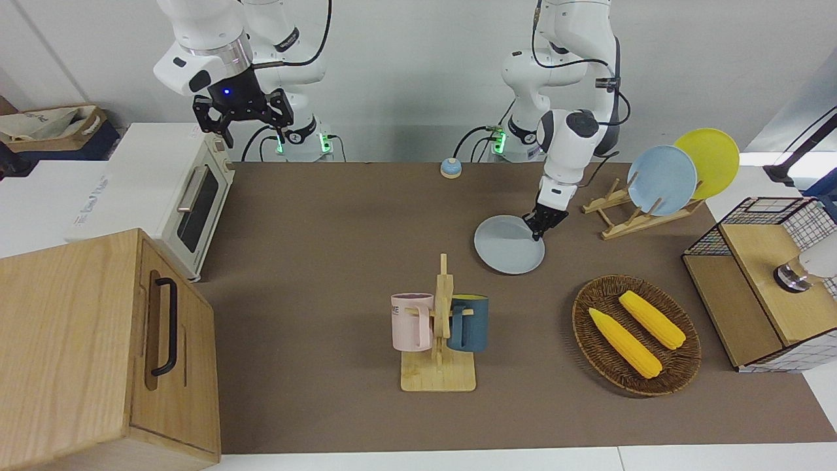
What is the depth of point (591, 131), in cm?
81.5
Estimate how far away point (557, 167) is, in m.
0.88
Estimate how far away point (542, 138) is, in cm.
91.2
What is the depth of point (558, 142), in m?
0.85
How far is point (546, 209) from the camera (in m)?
0.96
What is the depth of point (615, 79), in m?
0.88
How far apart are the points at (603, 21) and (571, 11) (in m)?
0.07
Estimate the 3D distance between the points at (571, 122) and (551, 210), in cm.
22.3
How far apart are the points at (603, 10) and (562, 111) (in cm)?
20.7
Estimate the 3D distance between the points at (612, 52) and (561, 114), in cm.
16.1
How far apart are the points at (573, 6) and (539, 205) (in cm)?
42.6
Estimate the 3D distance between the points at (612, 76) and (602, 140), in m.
0.14
